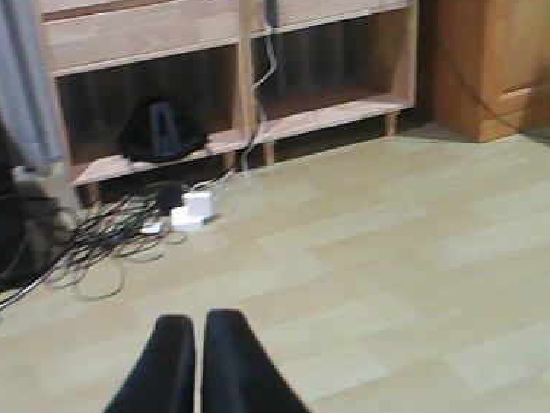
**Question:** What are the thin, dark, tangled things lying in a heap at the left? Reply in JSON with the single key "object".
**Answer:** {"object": "cables"}

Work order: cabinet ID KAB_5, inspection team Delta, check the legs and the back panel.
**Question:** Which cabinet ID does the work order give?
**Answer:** The work order gives the cabinet ID as KAB_5.

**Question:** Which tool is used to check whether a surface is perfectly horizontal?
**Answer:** A spirit level

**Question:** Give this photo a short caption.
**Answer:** Tangled cables on a room's floor

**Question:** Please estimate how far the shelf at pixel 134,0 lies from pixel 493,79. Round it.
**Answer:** 1.2 metres

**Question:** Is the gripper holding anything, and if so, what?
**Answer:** No, nothing

